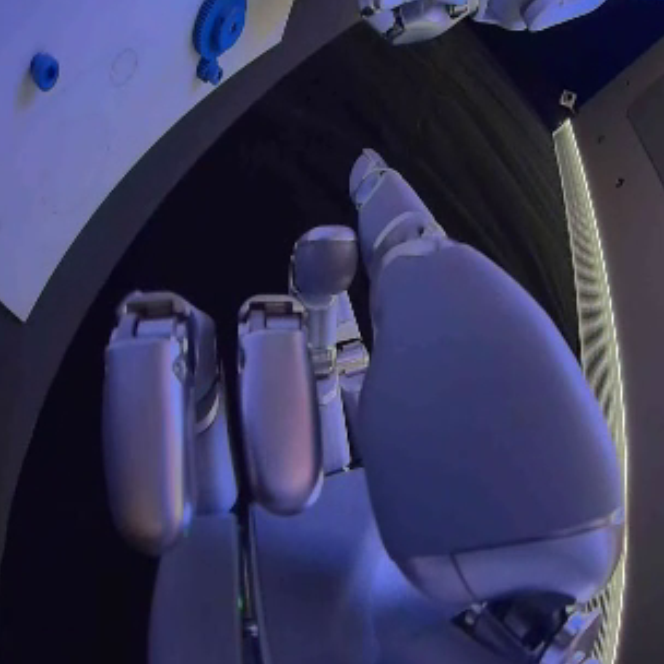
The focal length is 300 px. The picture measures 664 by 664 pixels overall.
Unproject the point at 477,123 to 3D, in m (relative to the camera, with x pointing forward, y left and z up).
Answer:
(1.276, -0.755, 0.906)

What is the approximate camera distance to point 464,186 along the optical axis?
102.5 cm

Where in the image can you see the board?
(14,182)

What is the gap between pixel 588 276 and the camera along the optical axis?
1.279m

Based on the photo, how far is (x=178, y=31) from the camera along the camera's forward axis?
0.166m

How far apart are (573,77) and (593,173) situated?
1172 mm

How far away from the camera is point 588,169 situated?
158.3cm

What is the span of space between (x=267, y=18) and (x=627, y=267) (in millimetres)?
1882

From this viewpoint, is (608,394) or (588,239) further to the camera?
(588,239)

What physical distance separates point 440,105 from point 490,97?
80.8 centimetres

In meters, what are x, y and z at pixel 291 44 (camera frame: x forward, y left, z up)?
(0.368, 0.081, 0.348)

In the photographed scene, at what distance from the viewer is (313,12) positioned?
0.343m

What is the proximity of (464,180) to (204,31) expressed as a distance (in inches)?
44.01

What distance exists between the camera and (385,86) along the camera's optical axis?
3.214 ft

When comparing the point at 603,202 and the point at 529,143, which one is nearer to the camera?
the point at 603,202

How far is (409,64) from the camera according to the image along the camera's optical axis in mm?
1122

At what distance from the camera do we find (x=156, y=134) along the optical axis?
8.78 inches

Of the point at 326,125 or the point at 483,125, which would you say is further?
the point at 483,125
